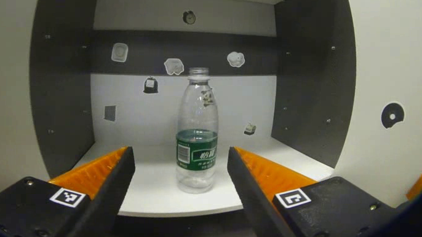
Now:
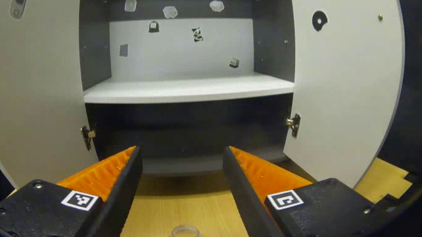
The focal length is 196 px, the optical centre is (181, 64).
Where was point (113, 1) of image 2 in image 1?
[96, 45]
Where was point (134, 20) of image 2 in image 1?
[124, 74]
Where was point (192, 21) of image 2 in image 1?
[202, 79]
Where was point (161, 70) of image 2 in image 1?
[158, 141]
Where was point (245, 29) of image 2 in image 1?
[267, 88]
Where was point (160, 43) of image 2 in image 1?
[158, 107]
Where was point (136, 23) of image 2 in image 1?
[128, 78]
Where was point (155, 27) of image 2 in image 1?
[152, 86]
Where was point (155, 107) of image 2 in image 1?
hidden
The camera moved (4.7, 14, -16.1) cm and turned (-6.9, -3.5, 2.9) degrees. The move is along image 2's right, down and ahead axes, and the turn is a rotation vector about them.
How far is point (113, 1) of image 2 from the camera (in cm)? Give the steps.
In image 1: (96, 45)
Lens distortion: too large to triangulate
Depth ≈ 59.8 cm
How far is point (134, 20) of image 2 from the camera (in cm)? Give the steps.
In image 1: (124, 74)
Lens distortion: too large to triangulate
Depth ≈ 61.1 cm
